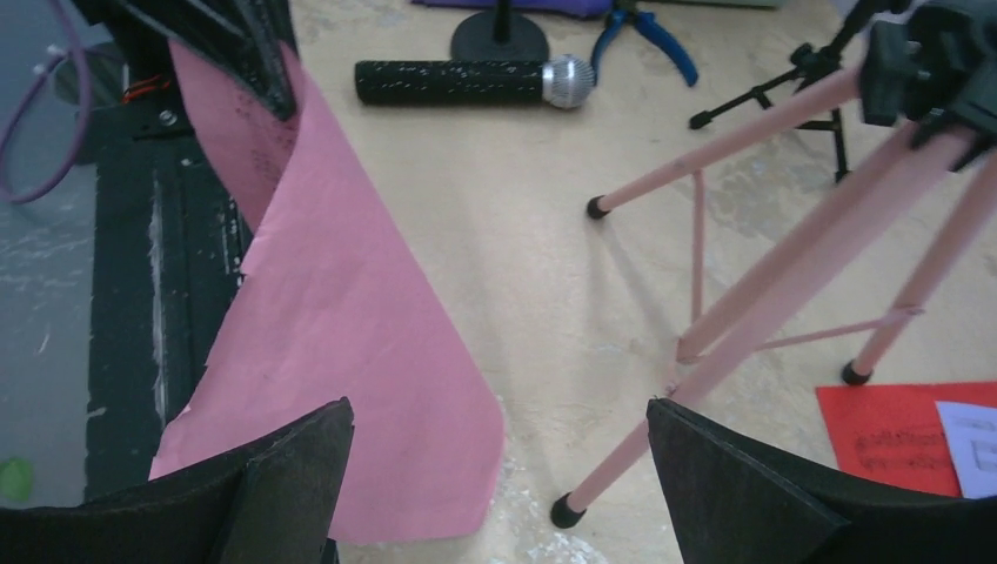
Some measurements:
If this image were rotated 180 degrees, which side of the red page near column 894, row 429 would the gripper be on, left or right? Answer: Right
Would the black-silver microphone near column 470, row 82 have to move rightward in the image to sit directly above or below the red page near column 894, row 429? Answer: Yes
